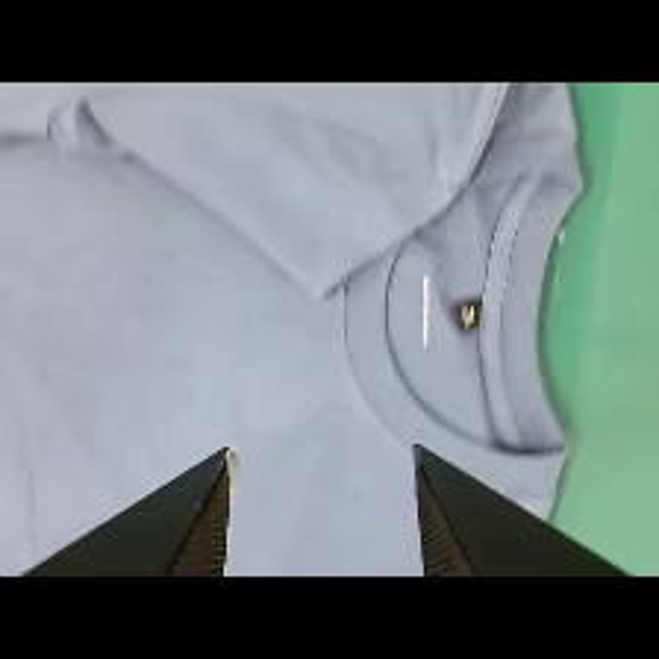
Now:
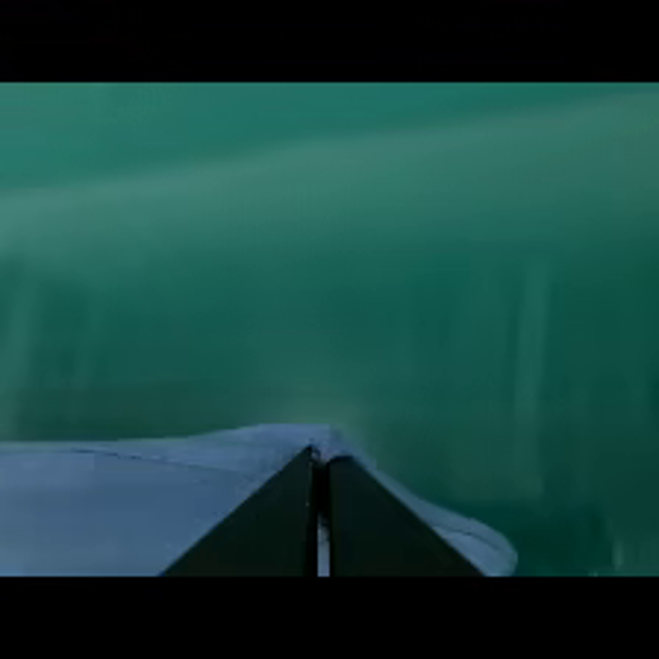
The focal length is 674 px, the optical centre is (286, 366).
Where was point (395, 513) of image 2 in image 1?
on the gripper
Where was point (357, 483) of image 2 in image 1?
on the gripper
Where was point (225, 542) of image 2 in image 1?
on the gripper
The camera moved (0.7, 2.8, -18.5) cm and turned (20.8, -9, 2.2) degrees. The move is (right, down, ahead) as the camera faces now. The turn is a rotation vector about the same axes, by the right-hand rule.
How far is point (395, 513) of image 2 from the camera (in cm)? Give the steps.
In image 1: it moves with the camera, so can't triangulate
Depth by eye ≈ 12.8 cm
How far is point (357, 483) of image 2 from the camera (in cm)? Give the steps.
In image 1: it moves with the camera, so can't triangulate
Depth by eye ≈ 14.5 cm
